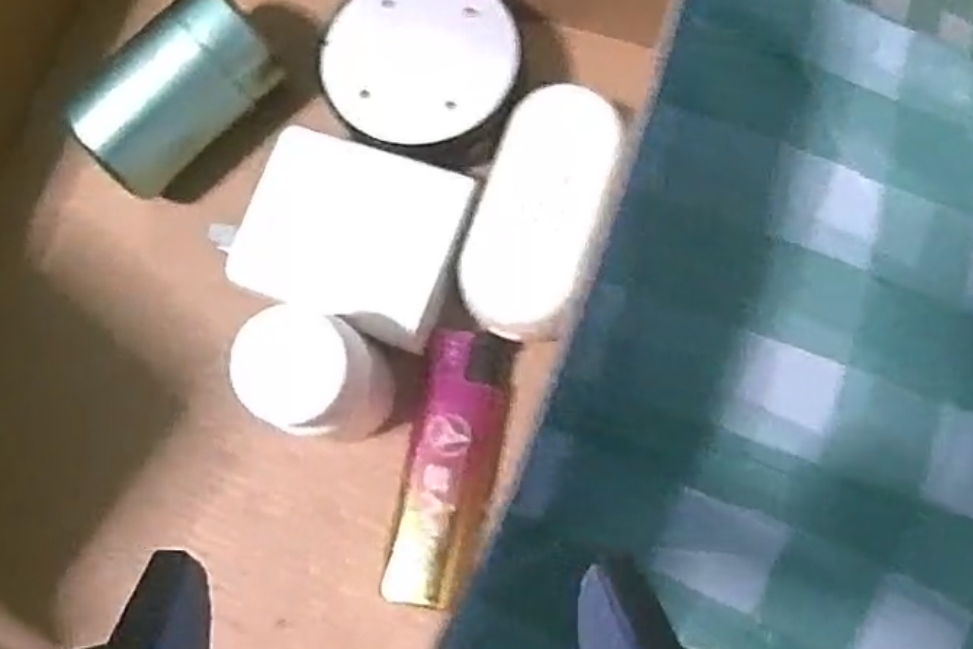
Is the claim 'the white pill bottle located at x=305, y=372 is not on the left side of the photo' correct?
A. no B. yes
Answer:
A.
Assuming x increases rightward, does the white pill bottle located at x=305, y=372 have a larger x-coordinate than the image's centre pixel?
A. no B. yes
Answer:
A.
